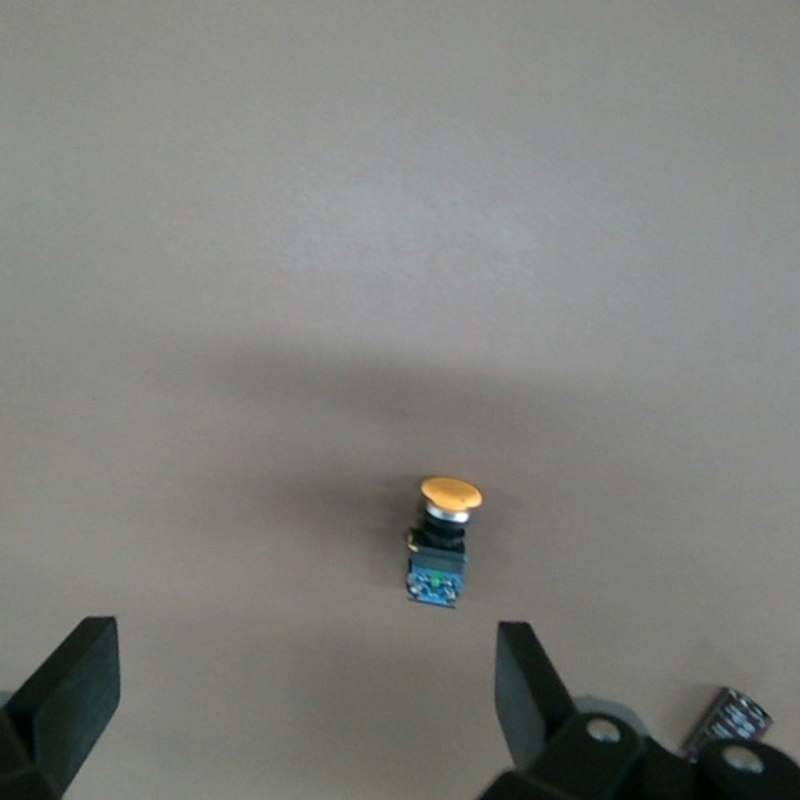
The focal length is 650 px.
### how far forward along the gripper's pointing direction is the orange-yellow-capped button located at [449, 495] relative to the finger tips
0.248m

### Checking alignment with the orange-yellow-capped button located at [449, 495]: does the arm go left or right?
right

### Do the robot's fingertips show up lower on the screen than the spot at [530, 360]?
yes

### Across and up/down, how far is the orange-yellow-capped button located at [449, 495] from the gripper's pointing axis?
right: 0.073m; down: 0.029m

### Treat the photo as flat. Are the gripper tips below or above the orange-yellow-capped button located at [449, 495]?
below

